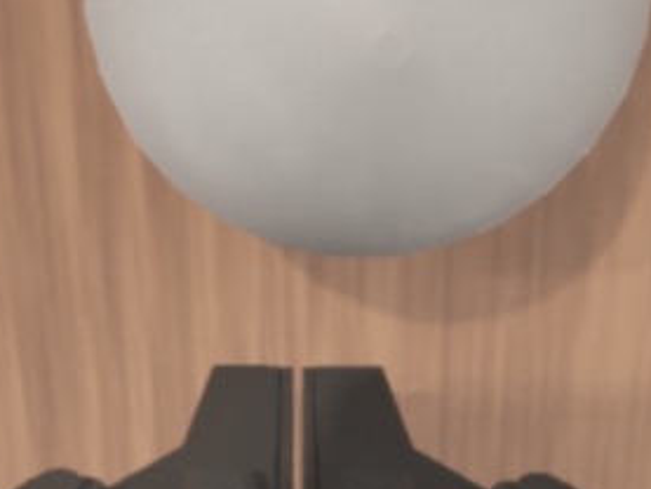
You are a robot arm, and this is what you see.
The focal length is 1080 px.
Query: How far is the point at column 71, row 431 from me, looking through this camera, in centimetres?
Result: approx. 16.5 centimetres
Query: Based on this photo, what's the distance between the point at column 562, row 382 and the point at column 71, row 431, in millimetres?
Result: approx. 74 millimetres
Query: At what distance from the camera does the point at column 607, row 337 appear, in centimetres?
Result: approx. 16.2 centimetres
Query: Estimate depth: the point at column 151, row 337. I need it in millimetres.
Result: approx. 159 millimetres
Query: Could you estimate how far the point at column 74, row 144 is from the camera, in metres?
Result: approx. 0.146 metres
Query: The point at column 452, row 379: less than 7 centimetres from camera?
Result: no
